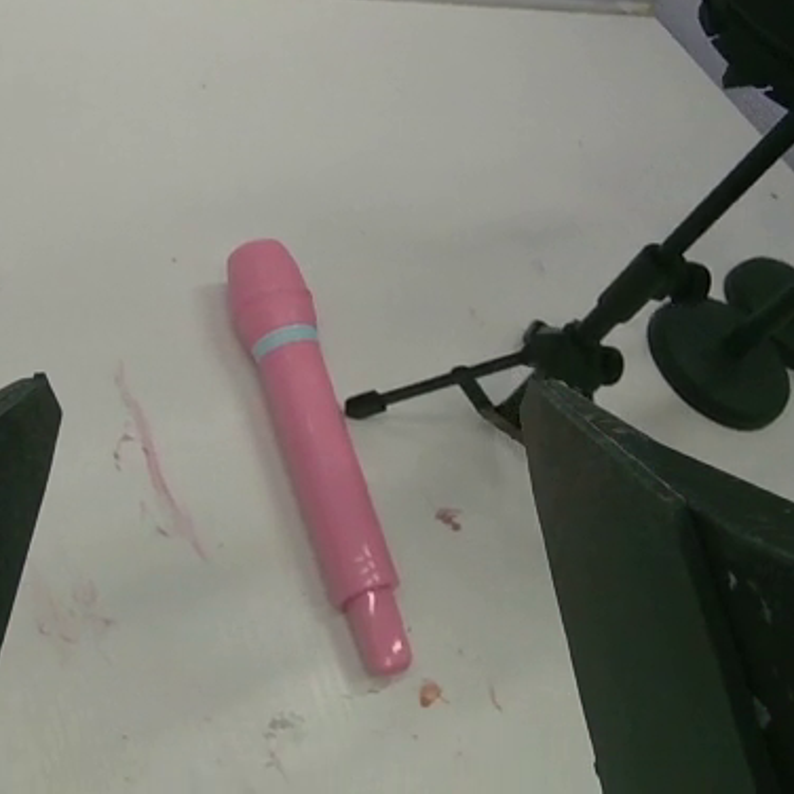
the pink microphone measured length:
232 millimeters.
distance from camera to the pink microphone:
448 millimeters.
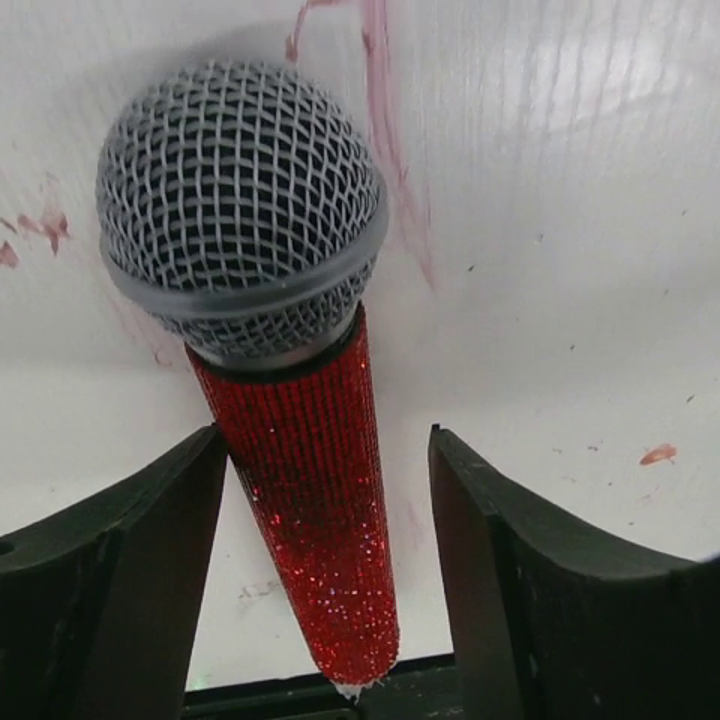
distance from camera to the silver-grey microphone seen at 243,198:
96 millimeters.
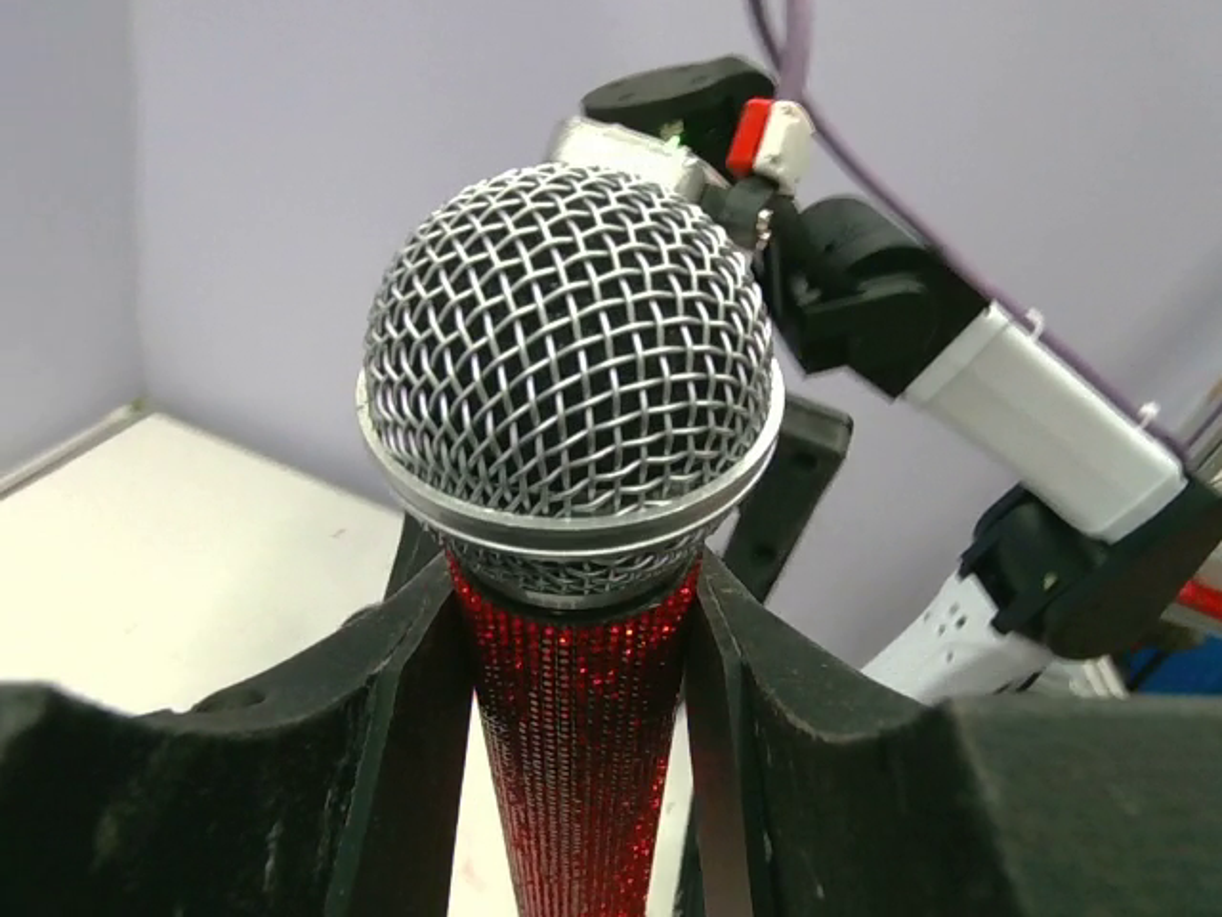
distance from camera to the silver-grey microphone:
75 millimeters.
